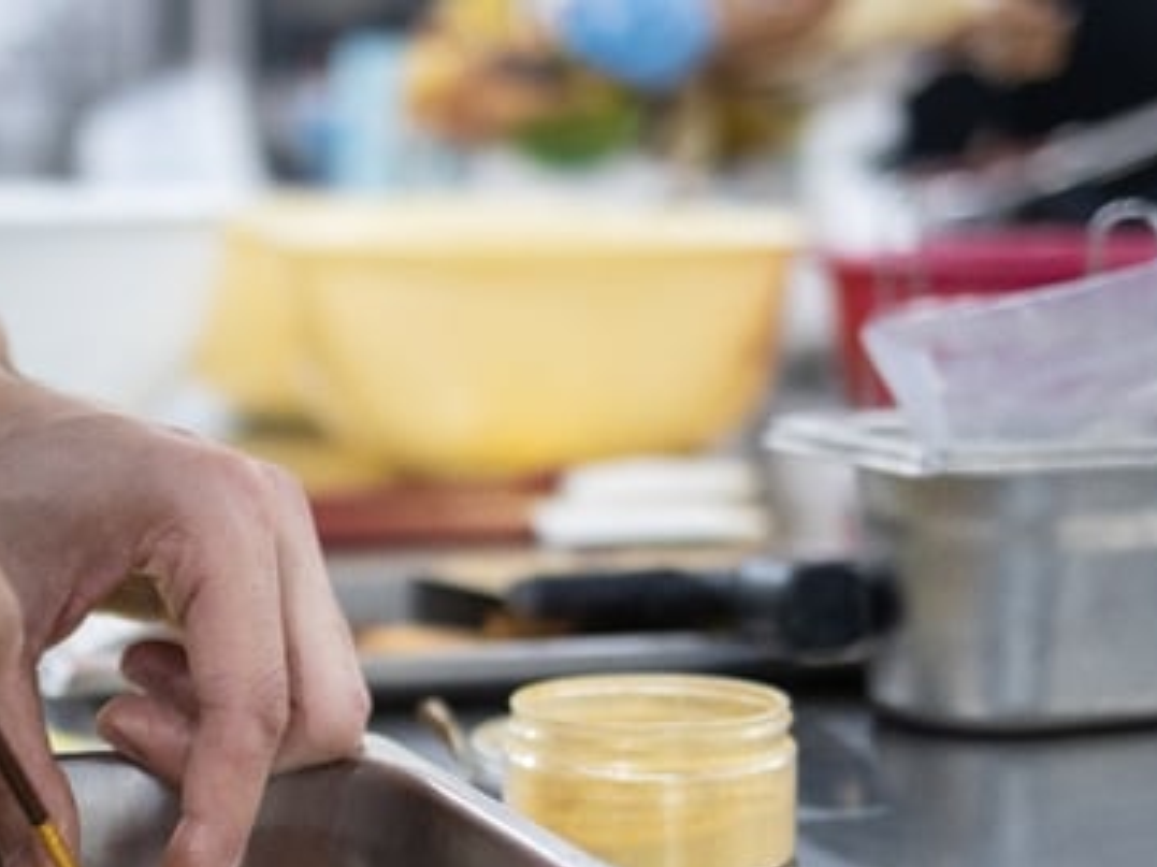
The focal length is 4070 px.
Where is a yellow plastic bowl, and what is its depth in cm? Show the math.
Pixel: (501, 327)
Opposite edges: (204, 333), (778, 327)
Size in pixels = √((778 - 204)² + (333 - 327)²) = 574 px
Physical size ≈ 24.1 cm
Depth = focal length · physical size / size in pixels = 4070 · 24.1 / 574 = 170.9 cm
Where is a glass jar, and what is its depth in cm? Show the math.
Pixel: (659, 771)
Opposite edges: (507, 739), (794, 804)
Size in pixels = √((794 - 507)² + (804 - 739)²) = 294 px
Physical size ≈ 7.5 cm
Depth = focal length · physical size / size in pixels = 4070 · 7.5 / 294 = 103.8 cm
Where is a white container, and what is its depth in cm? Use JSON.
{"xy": [88, 278], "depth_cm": 186.3}
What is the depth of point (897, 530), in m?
1.180
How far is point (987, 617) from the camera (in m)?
1.158
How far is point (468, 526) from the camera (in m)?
1.582
